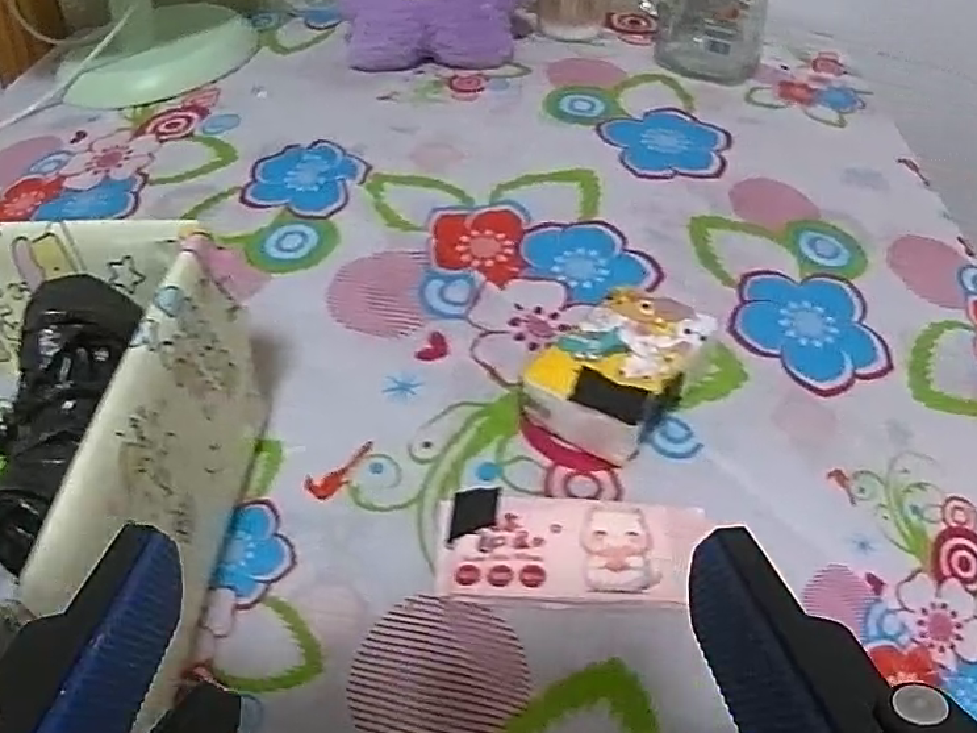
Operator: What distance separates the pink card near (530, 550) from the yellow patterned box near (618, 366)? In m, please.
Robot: Approx. 0.083 m
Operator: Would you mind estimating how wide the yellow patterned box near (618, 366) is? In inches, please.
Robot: Approx. 2.1 in
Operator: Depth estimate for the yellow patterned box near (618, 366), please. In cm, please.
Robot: Approx. 30.9 cm
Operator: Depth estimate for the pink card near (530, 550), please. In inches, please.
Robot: Approx. 10.5 in
